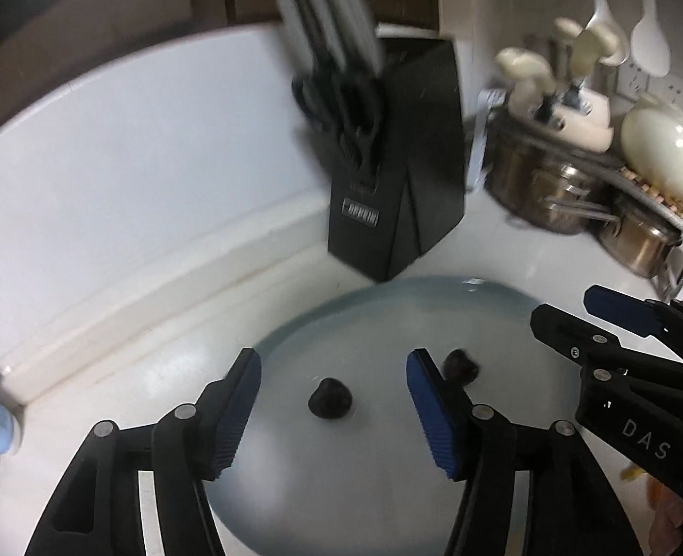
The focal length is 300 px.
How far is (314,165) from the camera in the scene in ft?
1.006

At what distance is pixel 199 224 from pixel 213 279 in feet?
0.196

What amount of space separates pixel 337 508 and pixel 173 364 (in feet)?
0.614

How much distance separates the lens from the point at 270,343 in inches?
8.81

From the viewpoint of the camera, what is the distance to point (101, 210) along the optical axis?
188 millimetres

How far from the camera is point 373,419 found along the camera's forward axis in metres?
0.196

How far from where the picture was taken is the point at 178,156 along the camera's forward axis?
21.2cm

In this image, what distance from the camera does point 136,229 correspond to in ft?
0.722

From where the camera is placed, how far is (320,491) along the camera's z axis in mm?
158

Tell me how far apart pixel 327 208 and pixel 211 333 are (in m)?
0.185

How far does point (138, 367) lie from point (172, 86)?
253mm

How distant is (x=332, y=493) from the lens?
0.156m

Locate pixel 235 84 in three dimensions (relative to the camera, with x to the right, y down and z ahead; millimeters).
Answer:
(-89, -166, 205)

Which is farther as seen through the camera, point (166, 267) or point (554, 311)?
point (166, 267)

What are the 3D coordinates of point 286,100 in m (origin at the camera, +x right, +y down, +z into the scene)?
(-0.051, -0.167, 0.243)

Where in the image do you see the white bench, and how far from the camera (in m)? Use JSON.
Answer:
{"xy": [162, 366], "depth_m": 0.233}

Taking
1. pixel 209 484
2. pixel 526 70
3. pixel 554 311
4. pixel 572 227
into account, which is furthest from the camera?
pixel 572 227

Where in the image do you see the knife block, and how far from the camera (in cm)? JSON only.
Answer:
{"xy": [398, 162], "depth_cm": 21.7}

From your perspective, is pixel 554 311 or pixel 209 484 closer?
pixel 554 311
